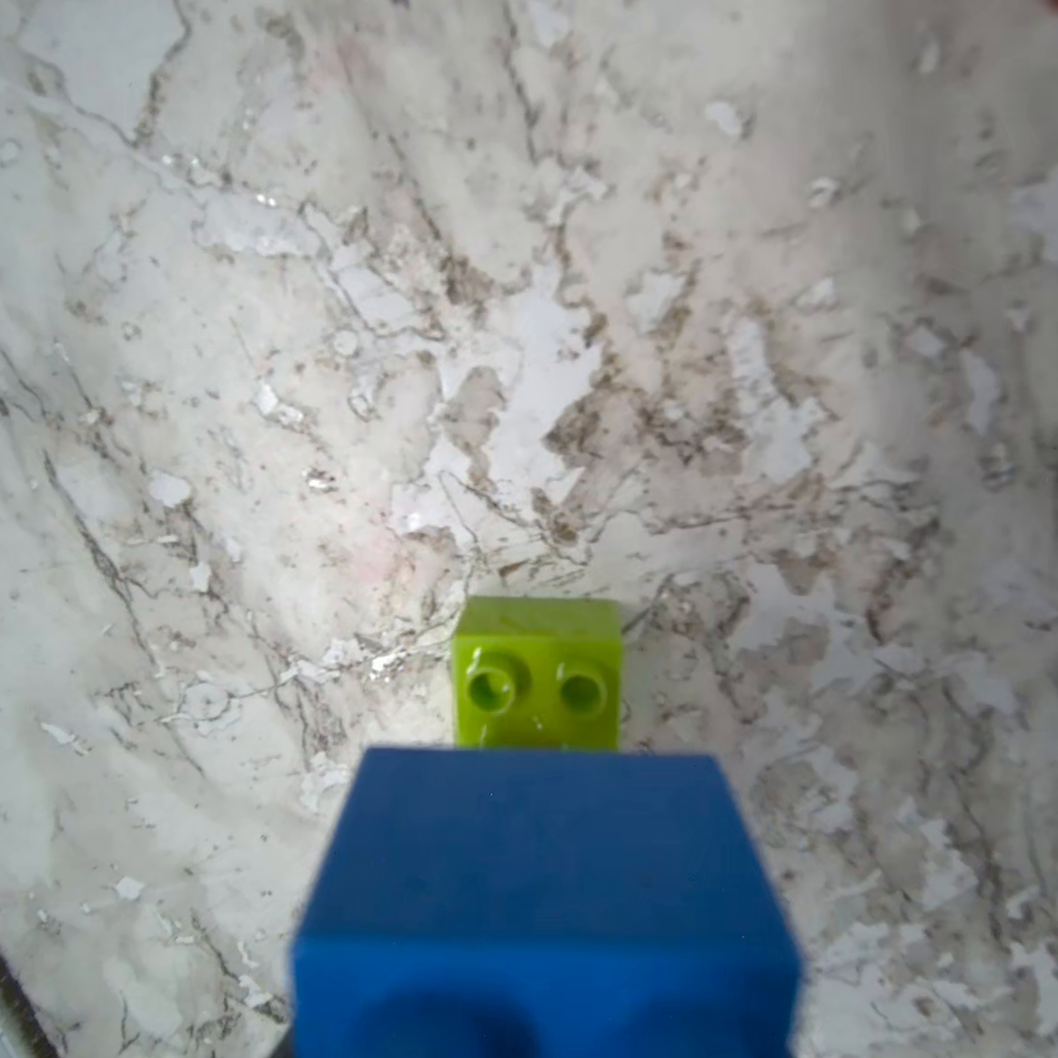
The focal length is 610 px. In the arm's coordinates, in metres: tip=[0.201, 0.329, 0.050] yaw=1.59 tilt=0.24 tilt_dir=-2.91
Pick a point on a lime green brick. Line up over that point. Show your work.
Lime green brick: at (538, 678)
Where the gripper would land: (524, 737)
Error right in the image ~ 0.003 m
Error up in the image ~ 0.024 m
Image right, in the arm's axes = (cos(yaw), sin(yaw)) = (cos(1.59), sin(1.59)) = (-0.019, 1.000)
Image up, in the arm's axes = (-sin(yaw), cos(yaw)) = (-1.000, -0.019)
Move = error right * image right + error up * image up = 0.003 * (-0.019, 1.000) + 0.024 * (-1.000, -0.019) = (-0.024, 0.003) m
Target = tip + move = (0.201, 0.329) + (-0.024, 0.003) = (0.177, 0.332) m
Length of the move = sqrt((-0.024)**2 + 0.003**2) = 0.024 m
Already lined up (within 0.02 m)? 0.024 >= 0.02, so no
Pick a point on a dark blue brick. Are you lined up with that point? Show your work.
Dark blue brick: at (545, 908)
Where the gripper would land: (524, 737)
Error right in the image ~ 0.004 m
Error up in the image ~ 0.025 m, ignoring height (the point only appears below the landing spot because of the viewpoint)
Image right, in the arm's axes = (cos(yaw), sin(yaw)) = (cos(1.59), sin(1.59)) = (-0.019, 1.000)
Image up, in the arm's axes = (-sin(yaw), cos(yaw)) = (-1.000, -0.019)
Move = error right * image right + error up * image up = 0.004 * (-0.019, 1.000) + 0.025 * (-1.000, -0.019) = (-0.025, 0.004) m
Target = tip + move = (0.201, 0.329) + (-0.025, 0.004) = (0.176, 0.333) m
Length of the move = sqrt((-0.025)**2 + 0.004**2) = 0.025 m
Lined up (within 0.02 m)? 0.025 >= 0.02, so no
